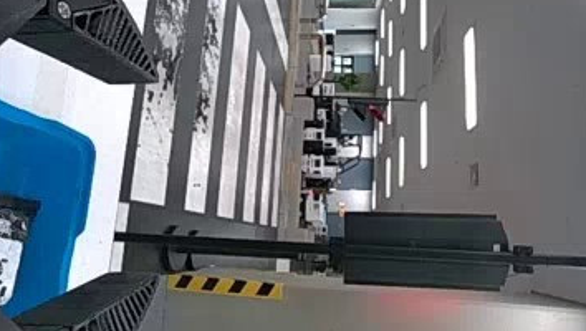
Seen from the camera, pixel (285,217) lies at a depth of 6.75 meters.
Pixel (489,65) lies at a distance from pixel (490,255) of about 3.07 meters.
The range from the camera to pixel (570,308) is 2.02 meters.
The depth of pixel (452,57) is 5.00 meters.
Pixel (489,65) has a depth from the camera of 3.88 meters.
